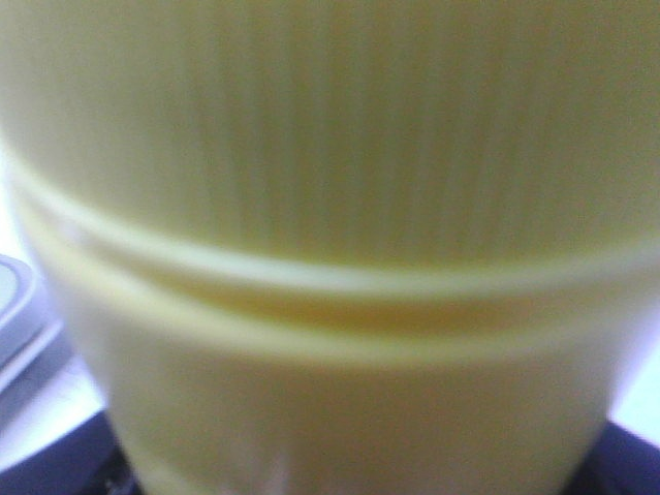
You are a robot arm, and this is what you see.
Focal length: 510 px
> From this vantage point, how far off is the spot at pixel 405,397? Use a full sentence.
The z-distance from the camera to the spot at pixel 405,397 is 0.098 metres.
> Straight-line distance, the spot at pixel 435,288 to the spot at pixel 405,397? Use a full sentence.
The actual distance between the spot at pixel 435,288 and the spot at pixel 405,397 is close to 0.159 metres.
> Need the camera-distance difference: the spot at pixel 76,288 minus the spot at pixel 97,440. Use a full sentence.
The extra depth of the spot at pixel 76,288 over the spot at pixel 97,440 is 0.198 metres.
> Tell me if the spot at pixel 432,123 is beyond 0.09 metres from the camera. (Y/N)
Y
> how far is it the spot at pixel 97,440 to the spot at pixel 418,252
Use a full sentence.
Going straight from the spot at pixel 97,440 to the spot at pixel 418,252 covers 0.194 metres.
